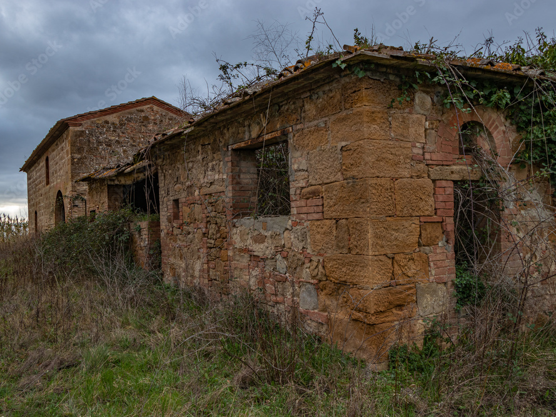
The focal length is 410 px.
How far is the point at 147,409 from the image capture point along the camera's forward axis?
312cm

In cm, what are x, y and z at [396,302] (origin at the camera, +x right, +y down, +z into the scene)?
(110, 88, 385)

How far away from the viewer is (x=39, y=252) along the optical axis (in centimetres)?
775

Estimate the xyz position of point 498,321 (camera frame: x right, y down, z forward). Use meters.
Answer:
(2.33, 1.20, 4.39)

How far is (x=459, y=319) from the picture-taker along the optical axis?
4262 millimetres

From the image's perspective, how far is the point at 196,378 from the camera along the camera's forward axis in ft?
11.6

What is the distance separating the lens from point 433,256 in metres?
4.09

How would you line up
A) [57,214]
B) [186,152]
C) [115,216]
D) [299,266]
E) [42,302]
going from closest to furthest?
[299,266]
[42,302]
[186,152]
[115,216]
[57,214]

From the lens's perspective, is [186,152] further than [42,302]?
Yes

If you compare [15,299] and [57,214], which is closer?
[15,299]

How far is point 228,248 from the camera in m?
5.76

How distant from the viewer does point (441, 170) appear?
4.19 metres

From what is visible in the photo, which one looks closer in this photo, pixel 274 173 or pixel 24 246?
pixel 274 173

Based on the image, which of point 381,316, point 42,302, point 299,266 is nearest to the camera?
point 381,316

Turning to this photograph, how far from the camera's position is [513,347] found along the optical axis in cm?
337

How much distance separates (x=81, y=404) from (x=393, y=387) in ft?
8.33

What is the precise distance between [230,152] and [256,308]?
225 centimetres

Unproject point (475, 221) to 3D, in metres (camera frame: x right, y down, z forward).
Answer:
(2.28, 0.15, 4.79)

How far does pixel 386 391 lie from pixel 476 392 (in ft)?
2.13

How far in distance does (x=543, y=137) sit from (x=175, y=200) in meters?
5.57

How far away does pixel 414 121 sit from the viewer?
4.07 metres

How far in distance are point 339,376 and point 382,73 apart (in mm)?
2794

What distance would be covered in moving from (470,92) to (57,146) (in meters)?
13.9
